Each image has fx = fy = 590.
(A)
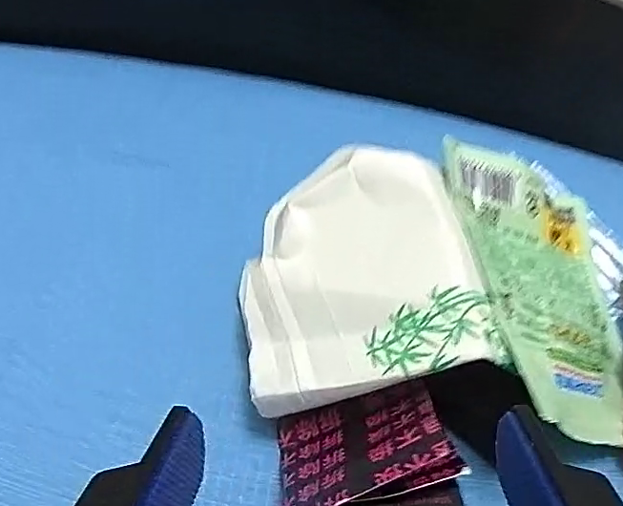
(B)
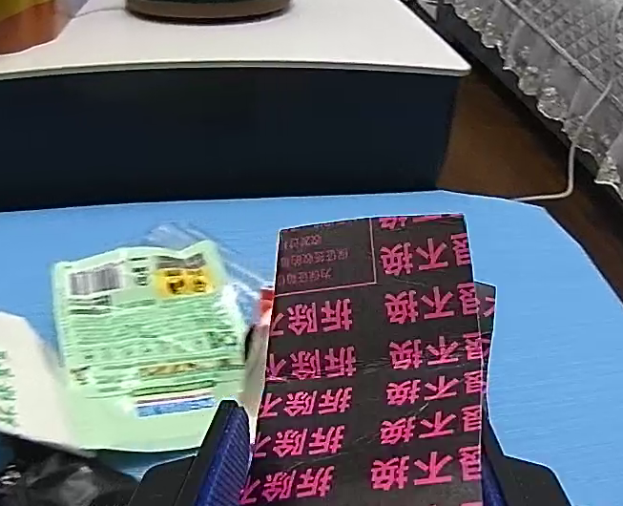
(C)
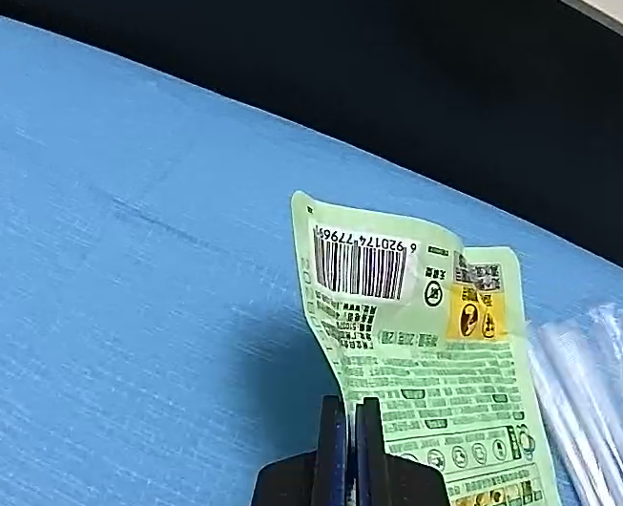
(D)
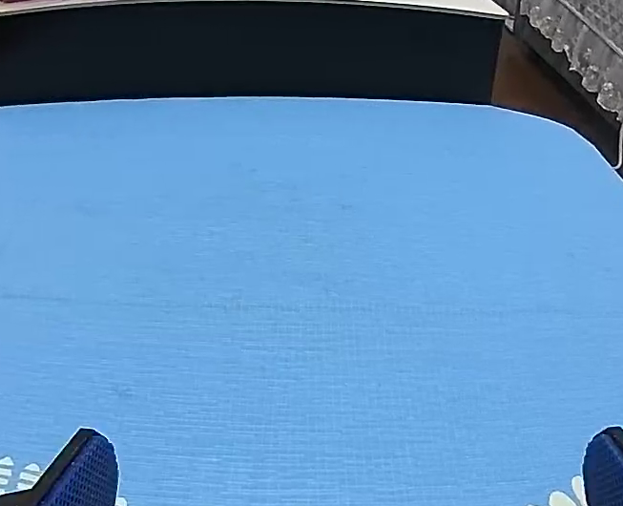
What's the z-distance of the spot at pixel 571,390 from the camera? About 0.273 m
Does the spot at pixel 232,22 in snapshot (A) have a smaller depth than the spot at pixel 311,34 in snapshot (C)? Nope
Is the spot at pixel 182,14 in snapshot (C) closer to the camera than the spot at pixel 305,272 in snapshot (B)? Nope
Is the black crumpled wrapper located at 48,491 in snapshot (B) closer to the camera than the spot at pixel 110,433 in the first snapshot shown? Nope
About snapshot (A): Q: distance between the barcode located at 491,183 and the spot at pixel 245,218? About 0.101 m
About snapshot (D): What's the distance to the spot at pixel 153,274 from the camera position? About 0.337 m
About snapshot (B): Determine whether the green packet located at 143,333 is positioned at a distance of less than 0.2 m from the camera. Nope
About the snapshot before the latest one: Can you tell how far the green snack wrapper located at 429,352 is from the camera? About 0.155 m
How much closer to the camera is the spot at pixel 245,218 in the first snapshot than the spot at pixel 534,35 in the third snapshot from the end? 0.929 m
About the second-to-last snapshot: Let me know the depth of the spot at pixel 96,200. About 0.190 m
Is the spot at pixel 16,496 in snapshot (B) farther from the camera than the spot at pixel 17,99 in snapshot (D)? Nope
